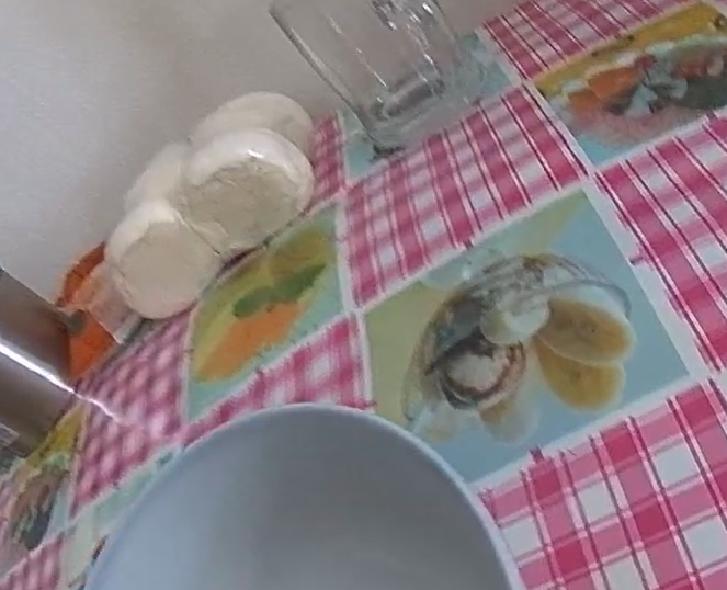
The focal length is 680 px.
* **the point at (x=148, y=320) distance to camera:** 19 inches
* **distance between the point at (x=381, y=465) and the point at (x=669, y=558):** 4 inches
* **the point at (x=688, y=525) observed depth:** 6 inches
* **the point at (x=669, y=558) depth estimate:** 6 inches
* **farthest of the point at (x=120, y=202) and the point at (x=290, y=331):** The point at (x=120, y=202)
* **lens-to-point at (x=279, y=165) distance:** 16 inches
